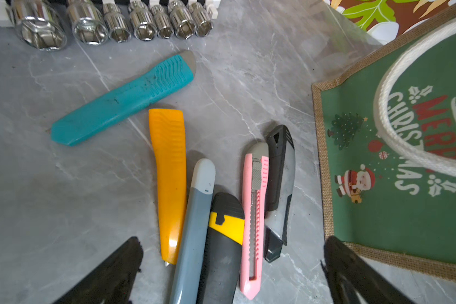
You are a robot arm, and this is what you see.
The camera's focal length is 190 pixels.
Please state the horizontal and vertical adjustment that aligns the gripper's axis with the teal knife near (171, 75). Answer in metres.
0.066 metres to the left / 0.058 metres up
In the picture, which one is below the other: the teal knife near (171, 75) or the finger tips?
the finger tips
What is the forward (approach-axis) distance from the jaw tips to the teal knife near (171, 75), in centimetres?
15.1 centimetres
